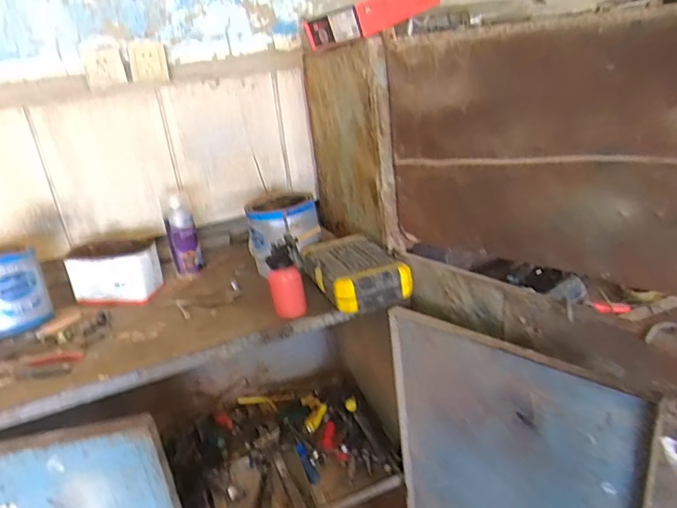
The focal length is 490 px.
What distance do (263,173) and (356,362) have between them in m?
0.579

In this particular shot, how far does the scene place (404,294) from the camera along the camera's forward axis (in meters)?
0.921

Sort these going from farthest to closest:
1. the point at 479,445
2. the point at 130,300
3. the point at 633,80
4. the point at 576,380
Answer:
the point at 130,300, the point at 479,445, the point at 576,380, the point at 633,80

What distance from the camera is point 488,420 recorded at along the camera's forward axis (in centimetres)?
86.5

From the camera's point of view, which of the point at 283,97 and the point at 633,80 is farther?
the point at 283,97

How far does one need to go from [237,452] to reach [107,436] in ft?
1.977

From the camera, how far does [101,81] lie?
1.163m

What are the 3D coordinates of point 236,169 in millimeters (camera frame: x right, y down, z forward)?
(-270, -222, 1302)

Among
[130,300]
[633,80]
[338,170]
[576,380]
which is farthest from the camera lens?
[338,170]

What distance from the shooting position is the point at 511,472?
0.865m

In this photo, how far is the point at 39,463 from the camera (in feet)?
2.349

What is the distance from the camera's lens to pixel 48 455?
0.714 m

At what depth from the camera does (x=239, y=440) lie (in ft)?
4.244

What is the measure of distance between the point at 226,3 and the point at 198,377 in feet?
3.338

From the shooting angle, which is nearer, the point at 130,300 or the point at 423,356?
the point at 423,356

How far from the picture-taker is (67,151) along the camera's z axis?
1.157 meters

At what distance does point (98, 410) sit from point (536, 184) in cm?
105.3

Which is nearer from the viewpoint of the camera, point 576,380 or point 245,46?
point 576,380

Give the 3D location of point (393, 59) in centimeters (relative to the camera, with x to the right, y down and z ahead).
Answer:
(9.8, -34.3, 87.1)

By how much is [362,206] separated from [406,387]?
1.326ft

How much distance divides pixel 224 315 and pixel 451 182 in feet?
1.632

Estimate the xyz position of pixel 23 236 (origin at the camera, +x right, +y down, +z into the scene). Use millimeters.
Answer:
(-759, -43, 1188)

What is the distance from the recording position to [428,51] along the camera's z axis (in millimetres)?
821
